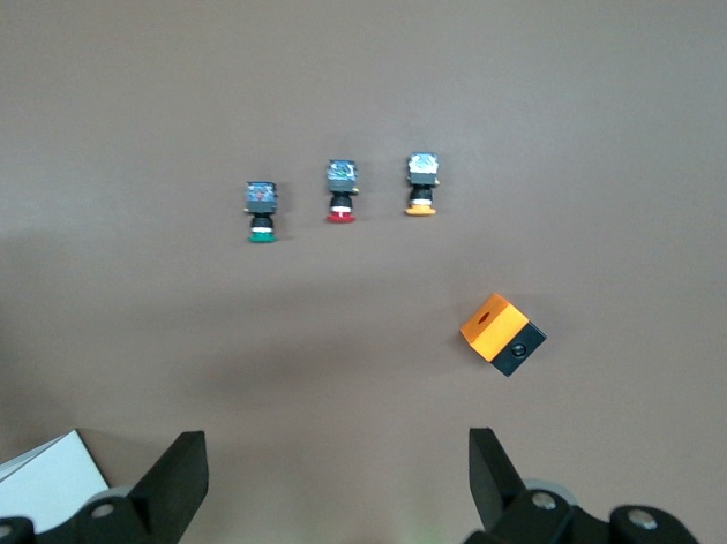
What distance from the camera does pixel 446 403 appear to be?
63.7 centimetres

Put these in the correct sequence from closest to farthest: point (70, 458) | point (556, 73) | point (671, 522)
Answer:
1. point (671, 522)
2. point (556, 73)
3. point (70, 458)

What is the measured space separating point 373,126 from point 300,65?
0.122m

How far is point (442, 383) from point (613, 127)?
1.345ft

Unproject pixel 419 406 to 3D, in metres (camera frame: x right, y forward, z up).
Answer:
(0.080, 0.640, -0.193)

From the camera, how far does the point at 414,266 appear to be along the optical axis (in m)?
0.610

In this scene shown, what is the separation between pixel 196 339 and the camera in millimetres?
638

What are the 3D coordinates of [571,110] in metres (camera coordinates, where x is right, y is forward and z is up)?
(0.269, 0.571, 0.209)

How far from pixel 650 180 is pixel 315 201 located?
44.3cm

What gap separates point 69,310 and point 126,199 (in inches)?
7.24

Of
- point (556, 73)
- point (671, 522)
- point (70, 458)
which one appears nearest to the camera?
point (671, 522)

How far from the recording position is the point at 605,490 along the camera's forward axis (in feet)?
2.122

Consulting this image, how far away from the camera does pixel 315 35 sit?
0.572m

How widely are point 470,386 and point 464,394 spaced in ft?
0.048

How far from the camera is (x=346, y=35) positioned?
57.0 centimetres

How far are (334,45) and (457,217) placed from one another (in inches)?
10.78

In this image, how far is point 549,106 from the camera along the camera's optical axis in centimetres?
57.2

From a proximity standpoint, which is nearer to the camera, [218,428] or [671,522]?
[671,522]

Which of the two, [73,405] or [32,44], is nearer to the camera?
[32,44]

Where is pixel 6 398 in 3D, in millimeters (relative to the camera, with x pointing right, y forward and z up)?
(-531, 662, -188)

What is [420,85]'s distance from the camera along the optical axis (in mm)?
576

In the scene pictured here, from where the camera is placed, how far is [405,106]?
580 millimetres

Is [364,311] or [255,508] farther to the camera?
[255,508]
